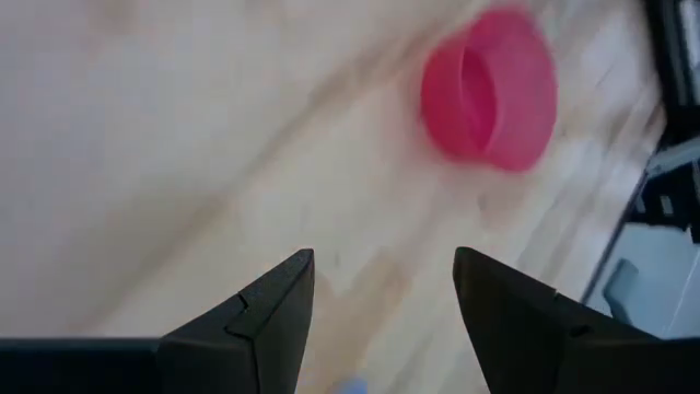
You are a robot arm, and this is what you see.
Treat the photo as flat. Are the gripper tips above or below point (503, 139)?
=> Below
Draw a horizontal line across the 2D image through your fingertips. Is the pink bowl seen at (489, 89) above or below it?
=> Above
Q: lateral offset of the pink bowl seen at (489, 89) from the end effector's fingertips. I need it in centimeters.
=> Right: 10.7 cm
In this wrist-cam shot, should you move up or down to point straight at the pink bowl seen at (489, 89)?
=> Up
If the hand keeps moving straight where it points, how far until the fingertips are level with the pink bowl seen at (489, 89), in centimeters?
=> 22.4 cm
